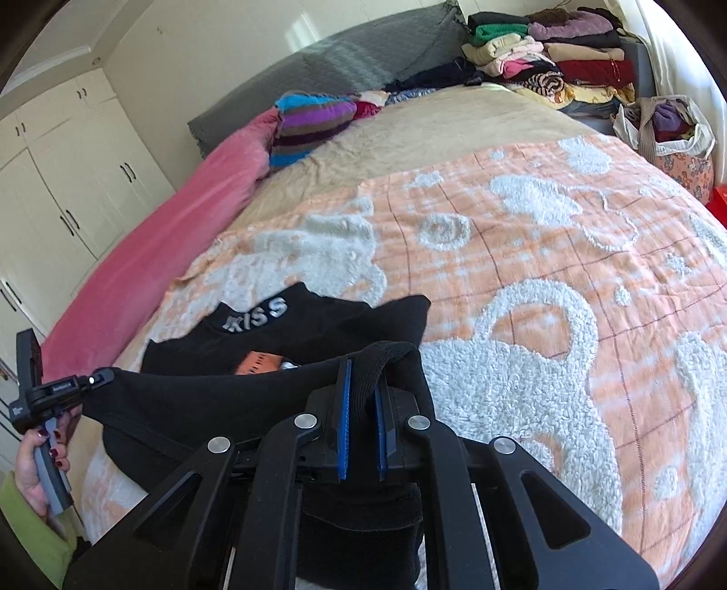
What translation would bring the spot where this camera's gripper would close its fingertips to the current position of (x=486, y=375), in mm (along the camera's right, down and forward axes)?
(81, 14, 36)

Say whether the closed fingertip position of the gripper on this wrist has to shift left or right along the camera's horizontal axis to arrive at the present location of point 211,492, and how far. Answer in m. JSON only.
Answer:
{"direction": "left", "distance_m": 0.036}

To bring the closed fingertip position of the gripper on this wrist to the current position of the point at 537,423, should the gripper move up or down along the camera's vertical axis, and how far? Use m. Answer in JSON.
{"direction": "down", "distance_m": 0.037}

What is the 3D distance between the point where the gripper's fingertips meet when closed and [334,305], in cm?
13.1

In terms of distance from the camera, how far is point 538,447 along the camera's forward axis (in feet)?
0.383

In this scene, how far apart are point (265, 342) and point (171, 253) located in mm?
521

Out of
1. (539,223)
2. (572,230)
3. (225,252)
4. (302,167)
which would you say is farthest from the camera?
(302,167)

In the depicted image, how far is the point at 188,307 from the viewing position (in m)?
0.435

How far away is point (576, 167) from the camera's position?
0.273 m

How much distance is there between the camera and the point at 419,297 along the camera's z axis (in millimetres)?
199

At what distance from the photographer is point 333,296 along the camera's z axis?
288 mm

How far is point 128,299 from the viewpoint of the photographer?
19.54 inches

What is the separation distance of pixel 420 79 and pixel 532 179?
1.416 m

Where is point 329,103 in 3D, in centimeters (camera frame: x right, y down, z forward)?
(-12.8, -79.7, 93.3)

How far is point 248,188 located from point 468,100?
0.823 meters

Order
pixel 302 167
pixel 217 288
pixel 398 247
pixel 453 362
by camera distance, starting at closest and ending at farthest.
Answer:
pixel 453 362, pixel 398 247, pixel 217 288, pixel 302 167

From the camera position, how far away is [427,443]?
2.67 inches

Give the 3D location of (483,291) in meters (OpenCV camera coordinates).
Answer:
(0.100, -0.006, 0.214)

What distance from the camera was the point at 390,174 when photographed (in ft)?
1.530

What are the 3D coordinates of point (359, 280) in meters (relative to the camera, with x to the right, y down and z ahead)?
(-0.002, -0.019, 0.289)

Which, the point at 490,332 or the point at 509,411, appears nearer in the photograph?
the point at 509,411

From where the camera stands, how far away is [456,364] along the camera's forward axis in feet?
0.595

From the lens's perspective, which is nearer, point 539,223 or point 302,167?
point 539,223

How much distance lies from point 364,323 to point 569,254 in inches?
7.44

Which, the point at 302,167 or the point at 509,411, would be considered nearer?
the point at 509,411

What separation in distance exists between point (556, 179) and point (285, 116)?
890 millimetres

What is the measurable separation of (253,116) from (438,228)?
1935 mm
